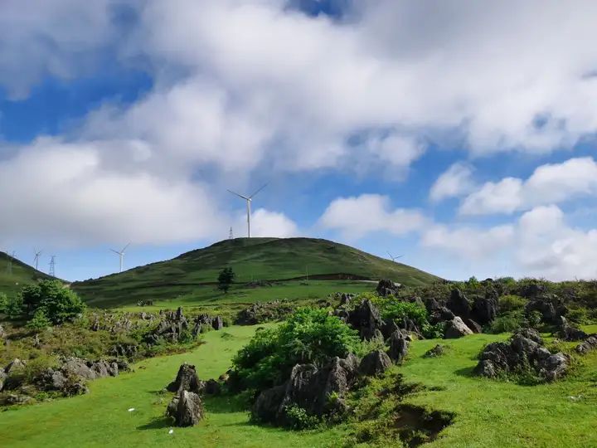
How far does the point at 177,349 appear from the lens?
62.9 m

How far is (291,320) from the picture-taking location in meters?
40.4

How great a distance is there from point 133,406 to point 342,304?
3708cm

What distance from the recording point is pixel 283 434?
26.8 meters

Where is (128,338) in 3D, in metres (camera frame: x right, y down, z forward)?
(-25.66, 17.38, 71.75)

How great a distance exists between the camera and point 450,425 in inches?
850

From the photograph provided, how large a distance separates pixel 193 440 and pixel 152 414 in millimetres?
8456

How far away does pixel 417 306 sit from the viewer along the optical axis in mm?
51688

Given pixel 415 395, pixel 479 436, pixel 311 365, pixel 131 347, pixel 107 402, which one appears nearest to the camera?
pixel 479 436

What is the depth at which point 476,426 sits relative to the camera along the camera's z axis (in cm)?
2058

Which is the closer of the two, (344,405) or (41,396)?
(344,405)

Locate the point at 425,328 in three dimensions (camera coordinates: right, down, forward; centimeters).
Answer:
(1232, 1015, 4588)

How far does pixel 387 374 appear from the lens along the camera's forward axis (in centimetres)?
3153

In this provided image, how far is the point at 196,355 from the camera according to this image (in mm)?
58125

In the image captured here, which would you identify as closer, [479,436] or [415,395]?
[479,436]

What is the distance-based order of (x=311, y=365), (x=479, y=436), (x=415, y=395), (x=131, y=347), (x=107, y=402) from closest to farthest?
1. (x=479, y=436)
2. (x=415, y=395)
3. (x=311, y=365)
4. (x=107, y=402)
5. (x=131, y=347)

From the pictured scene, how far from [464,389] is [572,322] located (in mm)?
22851

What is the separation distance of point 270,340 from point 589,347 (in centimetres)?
2376

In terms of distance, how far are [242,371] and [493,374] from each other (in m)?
19.2

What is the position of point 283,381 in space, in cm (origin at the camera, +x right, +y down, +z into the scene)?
(-113, 1157, 3491)

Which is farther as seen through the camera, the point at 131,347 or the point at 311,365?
the point at 131,347

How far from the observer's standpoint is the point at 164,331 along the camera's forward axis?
7250 cm

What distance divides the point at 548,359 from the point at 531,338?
5638mm
